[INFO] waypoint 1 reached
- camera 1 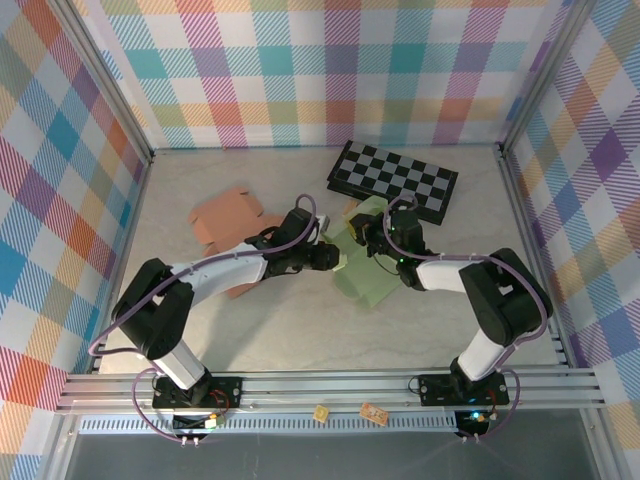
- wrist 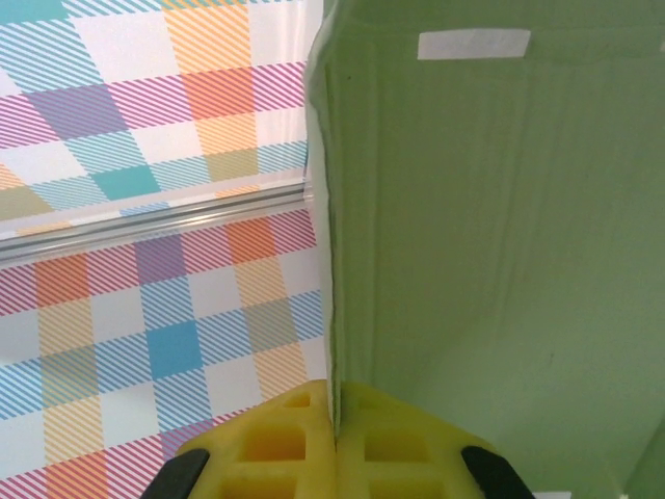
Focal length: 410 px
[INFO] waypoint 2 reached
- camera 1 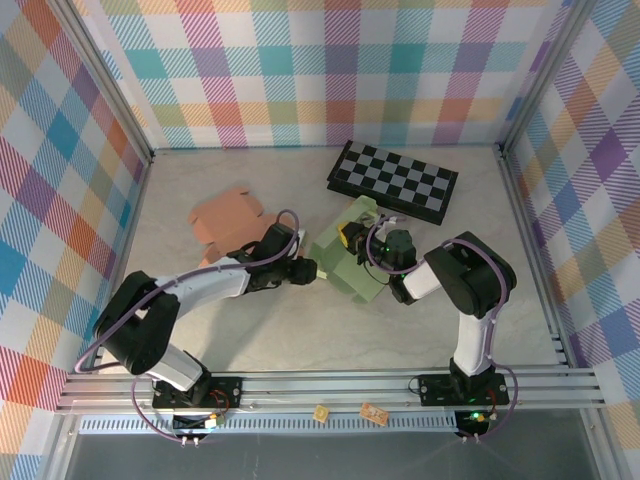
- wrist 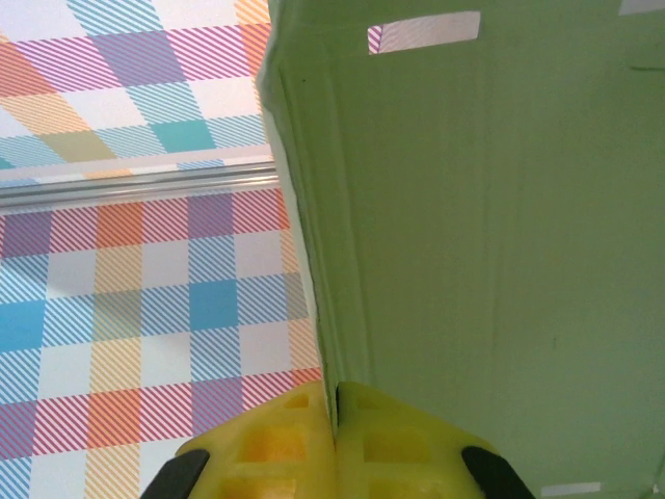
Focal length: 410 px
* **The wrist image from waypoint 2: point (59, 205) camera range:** 79 centimetres
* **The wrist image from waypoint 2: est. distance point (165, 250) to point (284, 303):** 25 centimetres
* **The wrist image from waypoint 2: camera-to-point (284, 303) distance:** 75 centimetres
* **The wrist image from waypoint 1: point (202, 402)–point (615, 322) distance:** 69 centimetres
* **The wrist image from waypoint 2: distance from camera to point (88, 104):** 58 centimetres
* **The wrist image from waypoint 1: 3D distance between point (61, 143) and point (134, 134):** 9 centimetres
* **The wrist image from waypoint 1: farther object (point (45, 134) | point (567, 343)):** point (45, 134)
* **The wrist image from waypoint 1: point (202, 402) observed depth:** 70 centimetres
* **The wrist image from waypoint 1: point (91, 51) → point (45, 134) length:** 16 centimetres
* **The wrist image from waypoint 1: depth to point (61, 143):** 55 centimetres
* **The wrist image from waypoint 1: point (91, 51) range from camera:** 44 centimetres
